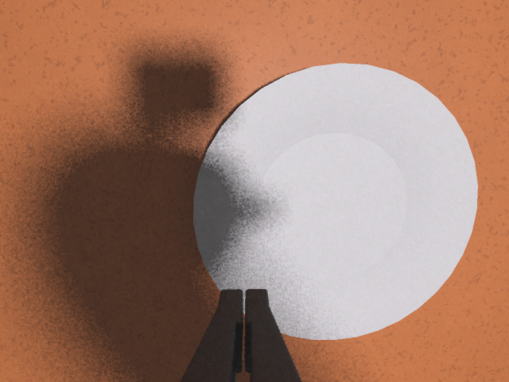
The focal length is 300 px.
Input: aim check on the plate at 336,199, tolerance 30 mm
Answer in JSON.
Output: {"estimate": false}
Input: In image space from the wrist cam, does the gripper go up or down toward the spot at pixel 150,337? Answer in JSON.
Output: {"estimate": "down"}
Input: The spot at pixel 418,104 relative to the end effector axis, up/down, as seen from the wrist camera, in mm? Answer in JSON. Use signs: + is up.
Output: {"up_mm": 75}
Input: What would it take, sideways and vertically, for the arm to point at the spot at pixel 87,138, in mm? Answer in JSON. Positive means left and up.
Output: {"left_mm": 105, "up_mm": 54}
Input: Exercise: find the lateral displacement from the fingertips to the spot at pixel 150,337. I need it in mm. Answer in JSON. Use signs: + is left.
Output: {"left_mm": 75}
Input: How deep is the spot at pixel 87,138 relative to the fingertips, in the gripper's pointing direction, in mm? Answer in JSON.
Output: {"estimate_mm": 114}
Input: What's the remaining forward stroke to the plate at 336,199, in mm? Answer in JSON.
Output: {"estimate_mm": 114}
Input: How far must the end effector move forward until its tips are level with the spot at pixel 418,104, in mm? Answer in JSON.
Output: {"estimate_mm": 103}
